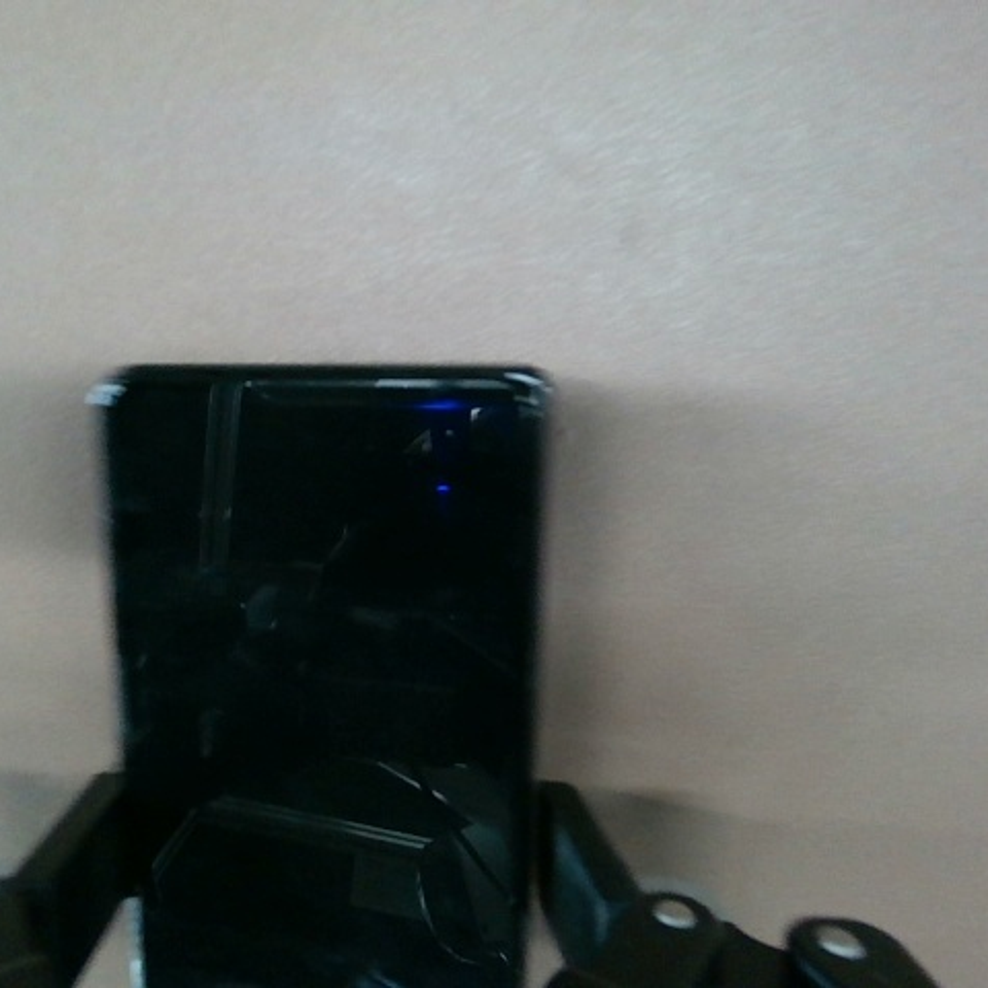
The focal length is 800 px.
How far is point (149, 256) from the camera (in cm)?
12.5
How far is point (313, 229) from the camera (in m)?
0.123
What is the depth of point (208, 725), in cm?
13.1
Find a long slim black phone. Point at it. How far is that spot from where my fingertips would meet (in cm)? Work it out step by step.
Where the fingertips would meet: pixel (337, 804), depth ≈ 16.4 cm
Long slim black phone: pixel (328, 525), depth ≈ 12.0 cm
Ahead = object depth − fingertip depth = 12.0 − 16.4 = -4.4 cm
Right of the fingertips ≈ 0.1 cm
Down from the fingertips ≈ -5.9 cm
Total distance = √(ahead² + right² + down²) = √((-4.4)² + 0.1² + (-5.9)²) = 7.4 cm
